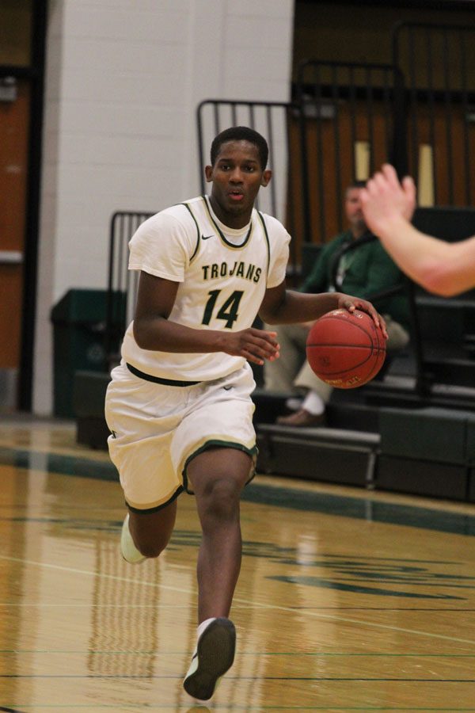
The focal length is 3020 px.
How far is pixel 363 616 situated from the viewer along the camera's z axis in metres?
9.91

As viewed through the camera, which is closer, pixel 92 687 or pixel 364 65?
pixel 92 687

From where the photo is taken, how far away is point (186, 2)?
82.3ft

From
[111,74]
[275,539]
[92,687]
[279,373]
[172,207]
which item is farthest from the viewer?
[111,74]

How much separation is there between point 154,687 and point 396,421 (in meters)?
10.0

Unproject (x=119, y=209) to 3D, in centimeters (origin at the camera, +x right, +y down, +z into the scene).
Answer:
(-98, -122, 2508)

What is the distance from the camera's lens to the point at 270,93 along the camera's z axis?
998 inches

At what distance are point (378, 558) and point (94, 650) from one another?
4.42 m

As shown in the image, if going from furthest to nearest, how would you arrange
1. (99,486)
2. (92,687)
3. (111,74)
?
(111,74)
(99,486)
(92,687)

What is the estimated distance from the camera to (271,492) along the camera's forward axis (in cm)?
1739

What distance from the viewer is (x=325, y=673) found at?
317 inches

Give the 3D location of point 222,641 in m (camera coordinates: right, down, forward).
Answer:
(-0.04, 0.68, 7.24)

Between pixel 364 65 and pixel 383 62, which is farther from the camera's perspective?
pixel 383 62

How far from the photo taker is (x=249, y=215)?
28.8 ft

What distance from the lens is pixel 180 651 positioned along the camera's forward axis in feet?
27.9

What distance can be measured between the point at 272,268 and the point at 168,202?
1622 centimetres

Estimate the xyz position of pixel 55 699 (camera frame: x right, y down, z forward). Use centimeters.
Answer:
(-43, 81, 719)

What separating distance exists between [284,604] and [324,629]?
2.97ft

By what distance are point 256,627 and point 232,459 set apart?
1.34 metres

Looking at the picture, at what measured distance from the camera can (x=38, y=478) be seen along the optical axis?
1756 cm

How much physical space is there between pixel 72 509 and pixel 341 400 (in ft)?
17.5

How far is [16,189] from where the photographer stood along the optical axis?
84.7ft

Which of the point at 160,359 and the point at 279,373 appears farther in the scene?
the point at 279,373
